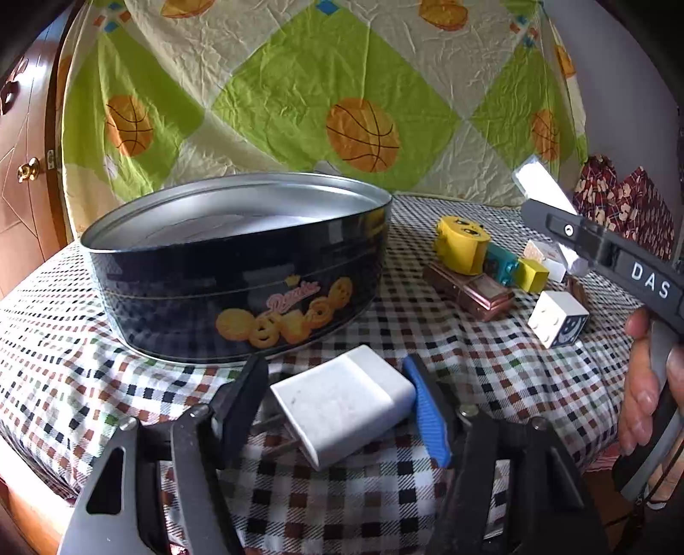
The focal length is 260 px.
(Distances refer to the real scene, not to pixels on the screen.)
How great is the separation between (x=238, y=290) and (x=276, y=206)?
249 mm

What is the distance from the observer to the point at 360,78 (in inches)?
15.03

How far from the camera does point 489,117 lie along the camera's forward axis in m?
0.434

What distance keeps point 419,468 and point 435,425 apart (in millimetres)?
26

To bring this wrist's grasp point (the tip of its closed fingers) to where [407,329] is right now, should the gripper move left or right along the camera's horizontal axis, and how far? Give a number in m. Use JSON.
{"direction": "right", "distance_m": 0.046}

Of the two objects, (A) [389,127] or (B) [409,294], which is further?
(A) [389,127]

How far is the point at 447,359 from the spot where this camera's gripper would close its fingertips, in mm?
63

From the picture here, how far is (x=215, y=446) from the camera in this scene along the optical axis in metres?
0.063

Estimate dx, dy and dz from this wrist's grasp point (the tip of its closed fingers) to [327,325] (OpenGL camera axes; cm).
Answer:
(-0.4, 1.6, -1.5)

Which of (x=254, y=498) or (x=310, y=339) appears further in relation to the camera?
(x=310, y=339)

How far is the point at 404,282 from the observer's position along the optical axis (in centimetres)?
21.0

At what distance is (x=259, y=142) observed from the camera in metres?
0.445

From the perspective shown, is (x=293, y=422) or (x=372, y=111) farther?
(x=372, y=111)

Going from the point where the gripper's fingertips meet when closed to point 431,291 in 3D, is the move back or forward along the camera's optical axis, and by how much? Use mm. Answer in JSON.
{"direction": "forward", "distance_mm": 70}

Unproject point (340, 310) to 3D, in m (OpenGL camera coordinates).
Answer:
(0.003, -0.011, -0.149)

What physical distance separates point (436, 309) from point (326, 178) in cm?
19.8

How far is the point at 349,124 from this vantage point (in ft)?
1.434

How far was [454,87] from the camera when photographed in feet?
1.300

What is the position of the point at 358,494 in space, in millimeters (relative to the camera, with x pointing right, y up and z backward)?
(9, -73, -73)

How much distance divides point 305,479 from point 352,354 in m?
0.056

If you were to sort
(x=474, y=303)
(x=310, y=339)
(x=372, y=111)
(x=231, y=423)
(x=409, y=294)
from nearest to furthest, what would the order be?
1. (x=231, y=423)
2. (x=310, y=339)
3. (x=474, y=303)
4. (x=409, y=294)
5. (x=372, y=111)

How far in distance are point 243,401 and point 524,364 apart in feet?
0.502

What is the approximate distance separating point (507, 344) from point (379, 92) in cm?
50.2

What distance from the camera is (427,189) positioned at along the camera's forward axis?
540 millimetres

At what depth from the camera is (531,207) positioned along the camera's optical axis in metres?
0.115

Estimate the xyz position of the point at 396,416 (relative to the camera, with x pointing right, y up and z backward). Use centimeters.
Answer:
(2.4, -4.8, -9.2)

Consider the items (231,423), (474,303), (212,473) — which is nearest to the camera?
(212,473)
